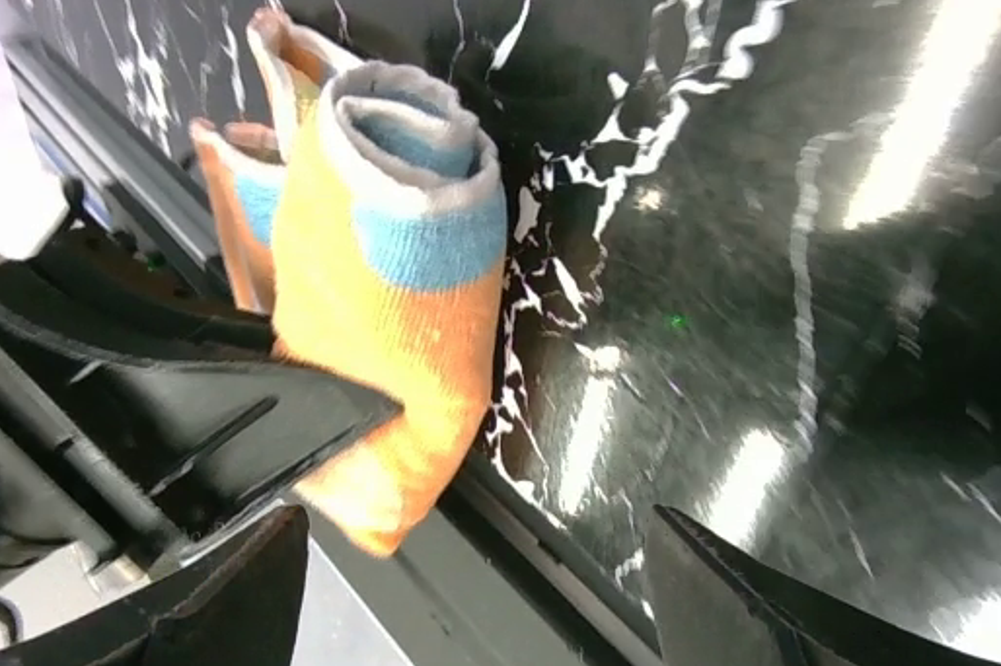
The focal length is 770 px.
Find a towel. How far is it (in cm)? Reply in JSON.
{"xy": [361, 213], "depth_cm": 16.0}
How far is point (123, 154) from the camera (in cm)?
42.7
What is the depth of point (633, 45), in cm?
14.2
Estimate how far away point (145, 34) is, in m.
0.331
